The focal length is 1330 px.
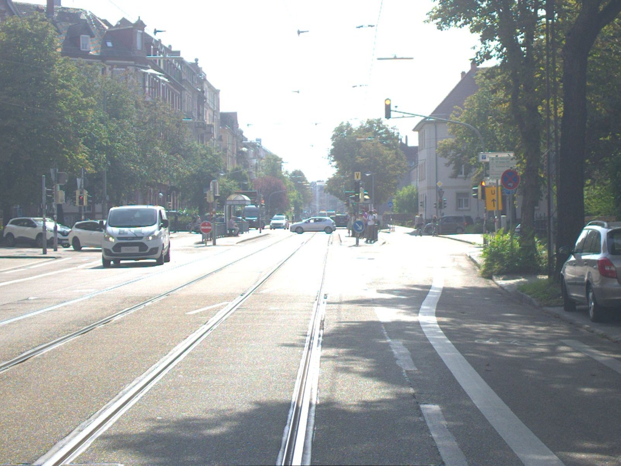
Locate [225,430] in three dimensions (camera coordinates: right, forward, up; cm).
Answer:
(-61, 948, -139)

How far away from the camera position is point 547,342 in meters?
16.9

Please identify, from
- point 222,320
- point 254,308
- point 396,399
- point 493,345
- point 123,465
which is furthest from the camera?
point 254,308

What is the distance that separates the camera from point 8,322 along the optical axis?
19.3 meters

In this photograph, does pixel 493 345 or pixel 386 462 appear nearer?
pixel 386 462

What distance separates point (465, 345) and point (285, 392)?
481cm

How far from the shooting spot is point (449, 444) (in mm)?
8909

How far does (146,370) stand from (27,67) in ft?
222

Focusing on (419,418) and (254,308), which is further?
(254,308)

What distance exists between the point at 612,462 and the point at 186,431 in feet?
9.73

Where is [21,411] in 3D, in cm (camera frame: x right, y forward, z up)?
(-225, 1037, -138)

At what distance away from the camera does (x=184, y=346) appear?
15590mm

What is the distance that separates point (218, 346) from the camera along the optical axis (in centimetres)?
1558

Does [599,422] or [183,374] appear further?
[183,374]

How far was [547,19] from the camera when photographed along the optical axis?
32173mm

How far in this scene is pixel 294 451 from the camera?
340 inches

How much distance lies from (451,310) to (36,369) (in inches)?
388

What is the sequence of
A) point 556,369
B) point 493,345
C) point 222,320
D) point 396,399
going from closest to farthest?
1. point 396,399
2. point 556,369
3. point 493,345
4. point 222,320

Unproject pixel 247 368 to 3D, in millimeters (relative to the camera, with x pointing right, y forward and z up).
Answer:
(-622, 13233, -1341)

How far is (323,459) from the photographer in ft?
27.6

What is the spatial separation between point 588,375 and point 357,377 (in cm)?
241

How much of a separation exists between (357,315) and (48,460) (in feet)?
40.0

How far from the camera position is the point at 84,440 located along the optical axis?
8893mm
